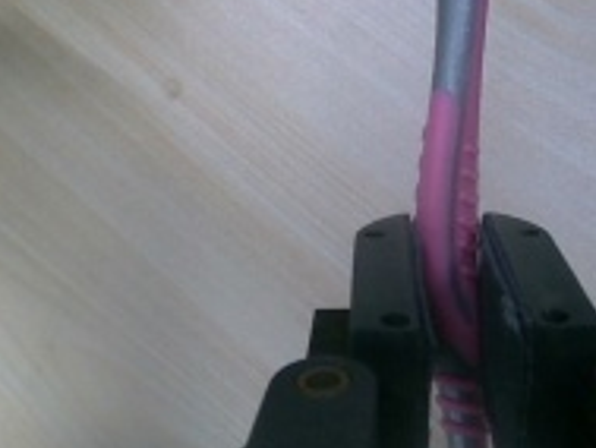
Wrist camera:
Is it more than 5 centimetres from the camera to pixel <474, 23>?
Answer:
Yes
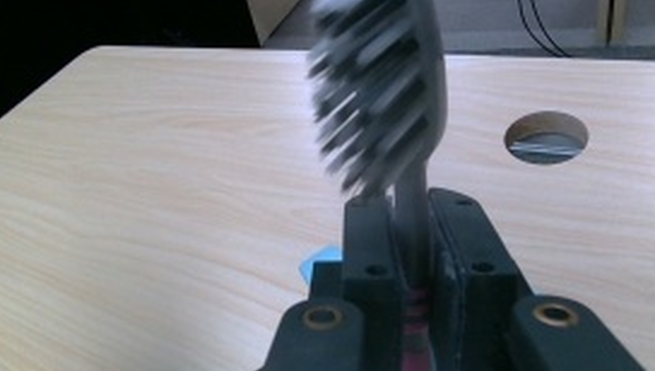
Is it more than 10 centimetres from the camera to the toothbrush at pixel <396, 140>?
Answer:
No
